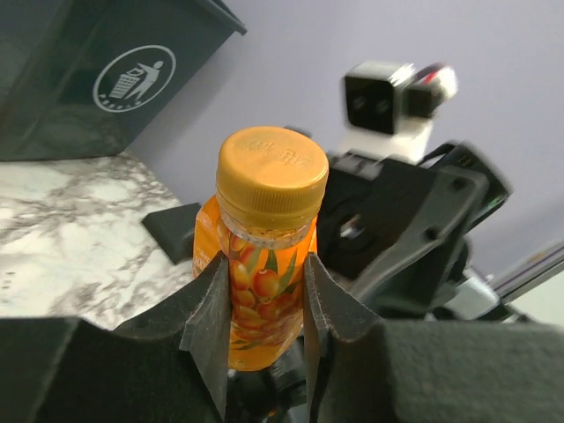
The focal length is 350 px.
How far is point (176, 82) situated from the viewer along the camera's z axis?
576 millimetres

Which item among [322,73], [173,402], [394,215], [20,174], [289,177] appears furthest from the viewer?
[322,73]

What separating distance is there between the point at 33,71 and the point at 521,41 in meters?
0.701

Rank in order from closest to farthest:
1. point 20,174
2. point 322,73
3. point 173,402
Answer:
point 173,402 → point 20,174 → point 322,73

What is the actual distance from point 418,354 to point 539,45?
0.717 m

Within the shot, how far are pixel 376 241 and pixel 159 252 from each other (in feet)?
1.528

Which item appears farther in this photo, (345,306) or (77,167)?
(77,167)

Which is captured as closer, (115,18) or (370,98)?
(370,98)

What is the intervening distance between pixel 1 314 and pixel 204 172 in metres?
0.452

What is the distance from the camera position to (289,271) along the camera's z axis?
0.129m

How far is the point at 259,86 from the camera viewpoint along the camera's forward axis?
67.0cm

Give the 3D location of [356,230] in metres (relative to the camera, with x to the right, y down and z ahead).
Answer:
(0.048, 0.010, 0.230)

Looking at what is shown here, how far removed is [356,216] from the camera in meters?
0.229

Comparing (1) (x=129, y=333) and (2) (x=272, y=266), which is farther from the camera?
(2) (x=272, y=266)

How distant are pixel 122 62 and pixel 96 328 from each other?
1.642 feet

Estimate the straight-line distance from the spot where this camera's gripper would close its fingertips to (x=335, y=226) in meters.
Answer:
0.097

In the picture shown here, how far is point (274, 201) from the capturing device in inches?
4.21

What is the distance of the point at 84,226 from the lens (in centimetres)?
50.8

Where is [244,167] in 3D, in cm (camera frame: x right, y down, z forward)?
(-1.3, -1.5, 10.9)

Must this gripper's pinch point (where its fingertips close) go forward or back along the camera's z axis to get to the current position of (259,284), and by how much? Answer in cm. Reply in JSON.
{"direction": "back", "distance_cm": 2.1}

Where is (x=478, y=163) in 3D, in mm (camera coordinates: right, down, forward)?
(144, -39, 254)

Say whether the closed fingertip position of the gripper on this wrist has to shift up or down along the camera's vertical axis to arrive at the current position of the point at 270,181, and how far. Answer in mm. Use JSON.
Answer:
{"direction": "up", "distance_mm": 29}

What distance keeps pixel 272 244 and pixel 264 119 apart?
0.603 m

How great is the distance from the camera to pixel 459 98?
59.7cm

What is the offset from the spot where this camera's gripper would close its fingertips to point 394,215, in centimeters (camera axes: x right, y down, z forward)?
(7.4, -1.9, 6.2)

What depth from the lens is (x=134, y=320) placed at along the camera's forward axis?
75 millimetres

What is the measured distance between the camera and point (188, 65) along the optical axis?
558mm
